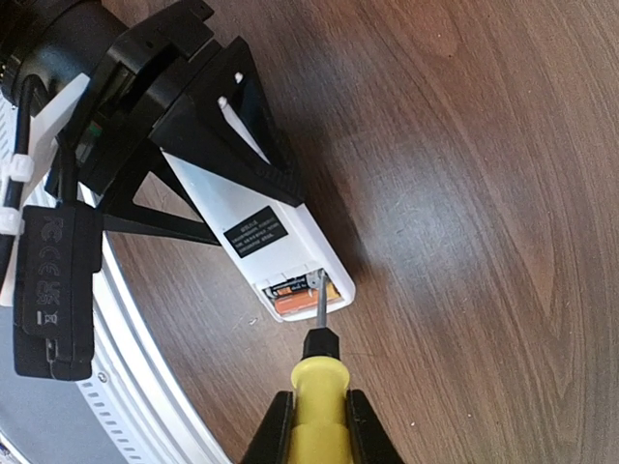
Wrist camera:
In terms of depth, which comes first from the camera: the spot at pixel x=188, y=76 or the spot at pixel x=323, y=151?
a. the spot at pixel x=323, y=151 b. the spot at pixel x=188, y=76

b. the spot at pixel x=188, y=76

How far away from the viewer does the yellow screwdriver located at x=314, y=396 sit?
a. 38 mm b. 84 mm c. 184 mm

b. 84 mm

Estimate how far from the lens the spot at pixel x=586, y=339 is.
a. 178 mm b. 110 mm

a. 178 mm

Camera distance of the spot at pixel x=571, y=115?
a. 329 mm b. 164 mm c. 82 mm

b. 164 mm

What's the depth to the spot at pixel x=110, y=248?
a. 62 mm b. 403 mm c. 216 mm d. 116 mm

c. 216 mm

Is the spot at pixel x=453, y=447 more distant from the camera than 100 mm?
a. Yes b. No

a. Yes

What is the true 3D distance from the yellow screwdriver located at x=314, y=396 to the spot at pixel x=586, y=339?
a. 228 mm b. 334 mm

a. 228 mm

